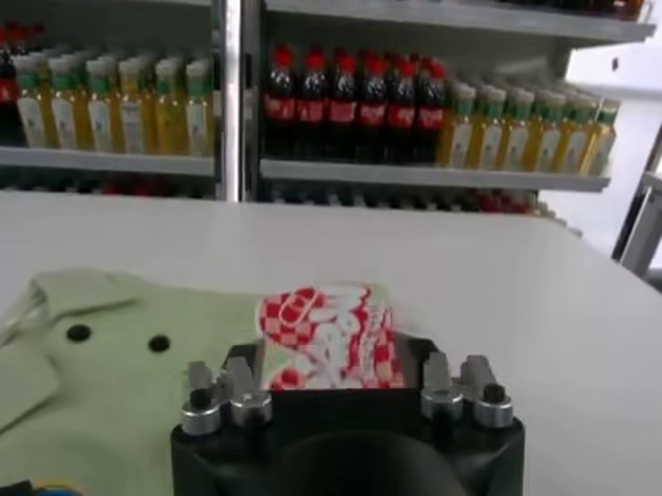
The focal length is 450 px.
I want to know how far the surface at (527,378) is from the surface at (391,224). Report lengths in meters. Around 0.283 m
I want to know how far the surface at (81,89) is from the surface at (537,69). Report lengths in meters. Around 1.269 m
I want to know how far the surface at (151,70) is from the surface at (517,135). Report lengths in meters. Around 0.875 m
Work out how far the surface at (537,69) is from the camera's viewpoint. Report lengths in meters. Around 1.380 m
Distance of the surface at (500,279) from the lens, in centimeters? Around 46.4 cm
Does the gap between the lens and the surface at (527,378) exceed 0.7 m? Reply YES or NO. NO
